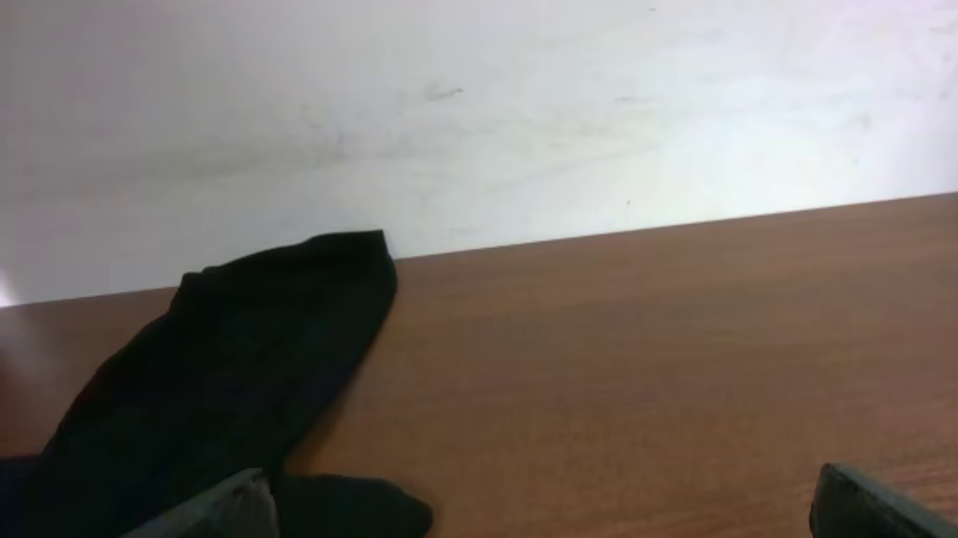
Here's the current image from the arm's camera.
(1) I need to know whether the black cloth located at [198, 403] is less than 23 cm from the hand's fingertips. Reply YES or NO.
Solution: NO
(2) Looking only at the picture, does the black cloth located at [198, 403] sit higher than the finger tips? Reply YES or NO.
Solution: YES
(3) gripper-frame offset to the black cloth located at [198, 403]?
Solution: left 25.4 cm / down 17.2 cm / forward 25.4 cm
